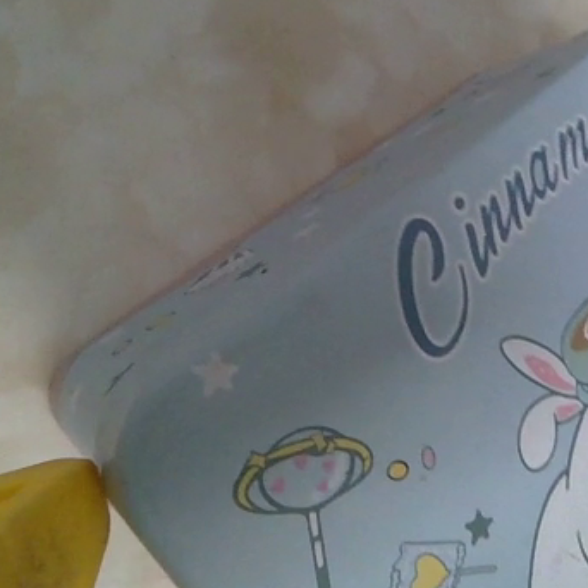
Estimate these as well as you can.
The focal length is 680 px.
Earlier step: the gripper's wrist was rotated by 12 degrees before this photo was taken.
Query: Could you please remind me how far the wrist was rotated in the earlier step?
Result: 12 degrees
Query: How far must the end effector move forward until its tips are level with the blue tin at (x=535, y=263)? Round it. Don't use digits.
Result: Five centimetres
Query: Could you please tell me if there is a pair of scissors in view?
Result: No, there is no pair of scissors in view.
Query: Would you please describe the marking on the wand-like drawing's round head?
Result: The round head has small pink marks on it and a yellow ring around it.
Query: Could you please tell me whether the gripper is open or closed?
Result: Only one yellow fingertip is in view, so it isn't possible to tell whether the gripper is open or closed.
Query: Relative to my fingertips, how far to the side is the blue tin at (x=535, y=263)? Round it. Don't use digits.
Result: Three centimetres right
